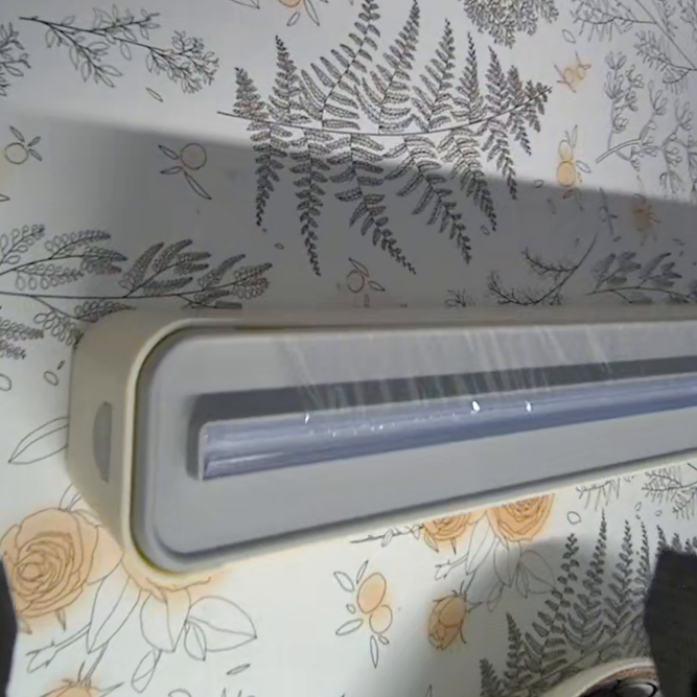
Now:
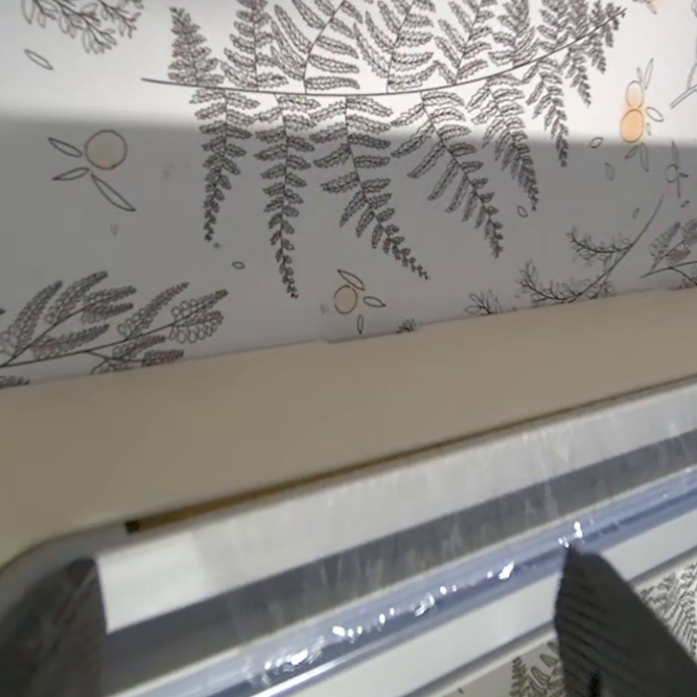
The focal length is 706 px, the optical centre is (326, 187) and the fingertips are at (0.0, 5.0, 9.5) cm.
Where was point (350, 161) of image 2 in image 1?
[355, 180]
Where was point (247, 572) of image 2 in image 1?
[308, 376]
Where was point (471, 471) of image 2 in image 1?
[448, 346]
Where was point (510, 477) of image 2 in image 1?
[477, 358]
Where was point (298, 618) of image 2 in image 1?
[340, 405]
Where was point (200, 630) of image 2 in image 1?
[272, 403]
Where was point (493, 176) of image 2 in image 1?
[460, 201]
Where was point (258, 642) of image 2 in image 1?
[315, 413]
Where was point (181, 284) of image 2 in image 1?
[240, 255]
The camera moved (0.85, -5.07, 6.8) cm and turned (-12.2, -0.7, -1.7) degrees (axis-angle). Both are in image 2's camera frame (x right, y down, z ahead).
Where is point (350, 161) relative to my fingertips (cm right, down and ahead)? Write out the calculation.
In image 1: (355, 180)
Lens distortion: small
Corrected for the turn = (355, 180) rotated by (12.2, 0.7, 1.7) degrees = (367, 28)
Disparity in y = 28 - 161 = -133 px
Pixels from centre = 28 - 187 = -159 px
Depth = (focal length * move down - pixels from centre * move ahead) / disparity = (706 * (-5.07) - (-159) * 6.8) / (-133) = (-3579.42 - (-1081.2)) / (-133) = -2498.22 / (-133) = 18.8 cm
Right of the camera = (x - centre x) * depth / focal length = (350 - 326) * 18.8 / 706 = 0.6 cm
Down from the camera = (y - centre y) * depth / focal length = (161 - 187) * 18.8 / 706 = -0.7 cm
From the fingertips = (right, down, depth) - fingertips = (0.6, -0.7, 18.8) - (0.0, 5.0, 9.5) = (0.6, -5.7, 9.3) cm
Is that point where the fingertips would close? no
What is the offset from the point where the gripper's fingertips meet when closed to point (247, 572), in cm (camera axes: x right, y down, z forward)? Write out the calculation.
In image 1: (308, 376)
Lens distortion: small
Corrected for the turn = (308, 376) rotated by (12.2, 0.7, 1.7) degrees = (314, 221)
Disparity in y = 221 - 572 = -351 px
Pixels from centre = 221 - 187 = 34 px
Depth = (focal length * move down - pixels from centre * move ahead) / disparity = (706 * (-5.07) - 34 * 6.8) / (-351) = (-3579.42 - 231.2) / (-351) = -3810.62 / (-351) = 10.9 cm
Right of the camera: about -1.2 cm
Down from the camera: about 5.6 cm
From the fingertips = (right, down, depth) - fingertips = (-1.2, 5.6, 10.9) - (0.0, 5.0, 9.5) = (-1.2, 0.6, 1.4) cm
Is that point where the fingertips would close? maybe
